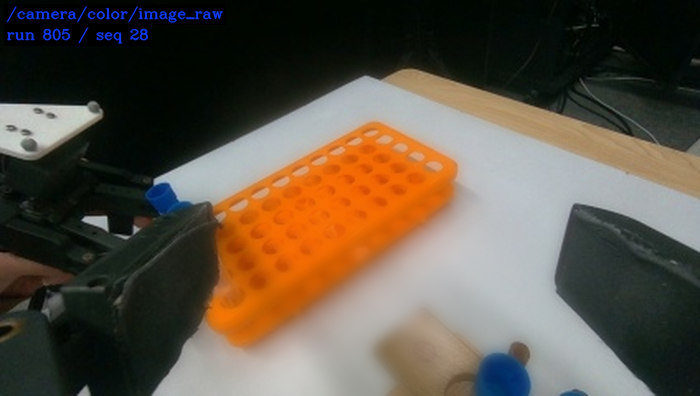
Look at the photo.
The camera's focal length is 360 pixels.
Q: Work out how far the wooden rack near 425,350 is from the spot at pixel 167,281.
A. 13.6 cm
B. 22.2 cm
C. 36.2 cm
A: A. 13.6 cm
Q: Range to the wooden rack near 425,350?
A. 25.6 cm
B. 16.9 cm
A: B. 16.9 cm
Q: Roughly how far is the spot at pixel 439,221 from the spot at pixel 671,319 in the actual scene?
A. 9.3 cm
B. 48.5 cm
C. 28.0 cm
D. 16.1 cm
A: C. 28.0 cm
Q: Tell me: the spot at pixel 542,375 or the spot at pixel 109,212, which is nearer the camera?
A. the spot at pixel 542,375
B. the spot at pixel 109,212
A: A. the spot at pixel 542,375
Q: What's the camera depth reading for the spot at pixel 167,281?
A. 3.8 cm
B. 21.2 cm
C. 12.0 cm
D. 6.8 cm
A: D. 6.8 cm
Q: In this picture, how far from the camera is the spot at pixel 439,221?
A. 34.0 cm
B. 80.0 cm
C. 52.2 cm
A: A. 34.0 cm
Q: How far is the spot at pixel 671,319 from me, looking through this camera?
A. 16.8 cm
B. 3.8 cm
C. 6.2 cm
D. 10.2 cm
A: C. 6.2 cm
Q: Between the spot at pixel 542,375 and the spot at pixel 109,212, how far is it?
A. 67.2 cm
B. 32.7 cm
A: B. 32.7 cm
